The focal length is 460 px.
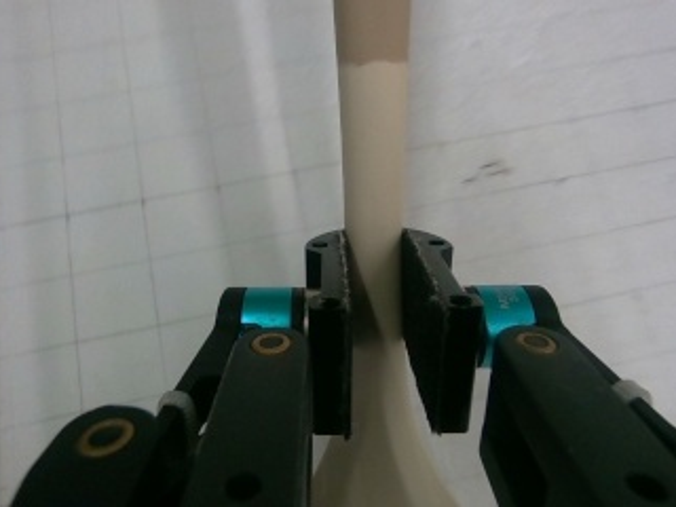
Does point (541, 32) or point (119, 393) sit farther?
point (541, 32)

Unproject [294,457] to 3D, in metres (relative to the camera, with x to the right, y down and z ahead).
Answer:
(-0.004, 0.021, 0.047)

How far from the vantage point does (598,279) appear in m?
0.14

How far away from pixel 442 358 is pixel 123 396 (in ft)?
0.32

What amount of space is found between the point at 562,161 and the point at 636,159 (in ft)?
0.08

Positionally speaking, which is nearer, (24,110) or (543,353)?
(543,353)

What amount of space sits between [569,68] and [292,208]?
10.9cm

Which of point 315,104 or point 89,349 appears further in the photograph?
point 315,104

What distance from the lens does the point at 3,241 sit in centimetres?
13.6

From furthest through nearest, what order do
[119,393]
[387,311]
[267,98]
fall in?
1. [267,98]
2. [119,393]
3. [387,311]

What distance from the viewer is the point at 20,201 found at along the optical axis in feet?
0.46

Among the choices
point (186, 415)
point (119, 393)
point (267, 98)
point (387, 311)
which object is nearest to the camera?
point (186, 415)

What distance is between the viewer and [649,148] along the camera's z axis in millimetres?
155

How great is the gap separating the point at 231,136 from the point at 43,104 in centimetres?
6.3

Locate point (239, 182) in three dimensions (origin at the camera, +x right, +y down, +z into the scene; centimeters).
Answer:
(-3.1, -2.2, 14.4)

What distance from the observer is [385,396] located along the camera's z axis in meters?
0.09

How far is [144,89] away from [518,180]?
0.13m

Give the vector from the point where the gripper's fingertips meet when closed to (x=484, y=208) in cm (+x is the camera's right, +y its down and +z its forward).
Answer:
(4.0, -2.1, 3.4)

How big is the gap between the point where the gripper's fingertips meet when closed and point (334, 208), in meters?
0.04

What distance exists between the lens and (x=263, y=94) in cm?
15.2

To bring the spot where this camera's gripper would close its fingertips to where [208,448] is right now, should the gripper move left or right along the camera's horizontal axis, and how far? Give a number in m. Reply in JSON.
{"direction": "left", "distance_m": 0.020}

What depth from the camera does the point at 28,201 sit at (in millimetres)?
140

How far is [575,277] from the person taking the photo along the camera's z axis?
14.2 cm

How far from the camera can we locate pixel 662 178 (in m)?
0.15

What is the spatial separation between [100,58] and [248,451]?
0.505 ft

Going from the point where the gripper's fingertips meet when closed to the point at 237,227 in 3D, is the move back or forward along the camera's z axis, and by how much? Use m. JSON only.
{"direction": "forward", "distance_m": 0.028}

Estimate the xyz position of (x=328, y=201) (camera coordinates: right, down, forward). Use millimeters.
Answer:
(-3, -16, 144)
